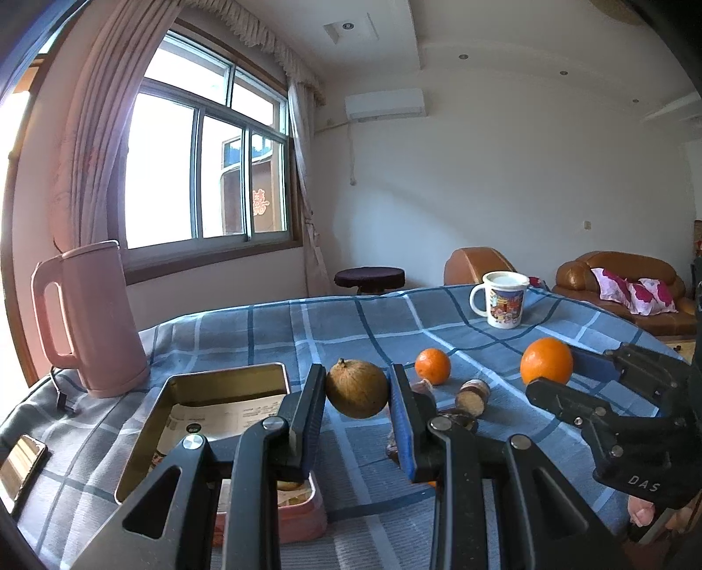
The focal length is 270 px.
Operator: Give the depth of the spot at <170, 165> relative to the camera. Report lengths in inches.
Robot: Roughly 43.2 inches from the viewpoint.
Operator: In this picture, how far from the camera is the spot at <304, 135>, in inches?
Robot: I'd estimate 83.4 inches.
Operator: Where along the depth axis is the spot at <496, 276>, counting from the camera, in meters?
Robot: 0.511 meters, roughly.
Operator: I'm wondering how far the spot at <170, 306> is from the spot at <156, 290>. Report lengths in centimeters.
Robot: Around 12.4 centimeters.
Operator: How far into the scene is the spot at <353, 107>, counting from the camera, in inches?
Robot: Close to 86.3 inches.
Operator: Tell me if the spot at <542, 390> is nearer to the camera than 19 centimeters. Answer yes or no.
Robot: yes
